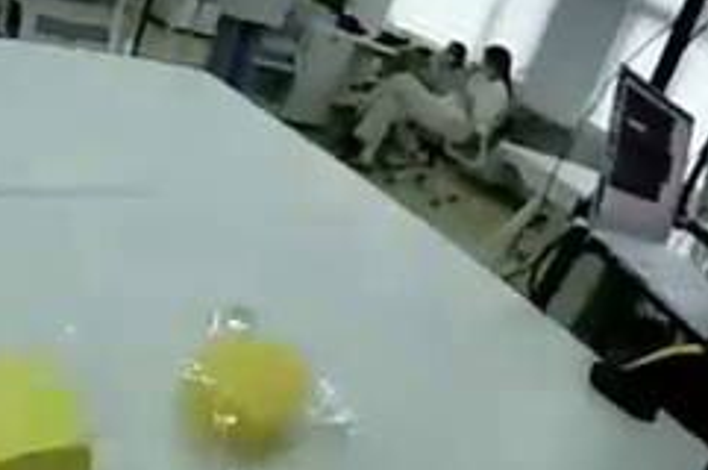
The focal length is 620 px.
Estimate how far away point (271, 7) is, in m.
3.38
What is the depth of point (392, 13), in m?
5.56
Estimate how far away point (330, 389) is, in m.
0.46
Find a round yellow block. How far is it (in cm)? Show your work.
Location: (242, 395)
Opposite edges: (183, 379), (300, 408)
Size in pixels = √((300 - 183)² + (408 - 379)²) = 121 px
Actual size ≈ 7.3 cm
Distance = focal length × actual size / size in pixels = 620 × 7.3 / 121 = 37.4 cm
